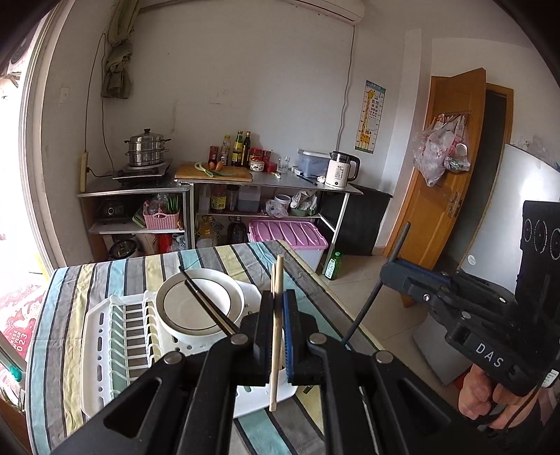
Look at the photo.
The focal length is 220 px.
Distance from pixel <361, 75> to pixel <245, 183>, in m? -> 1.43 metres.
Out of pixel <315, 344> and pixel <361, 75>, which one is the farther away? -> Pixel <361, 75>.
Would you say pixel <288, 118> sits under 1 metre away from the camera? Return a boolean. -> False
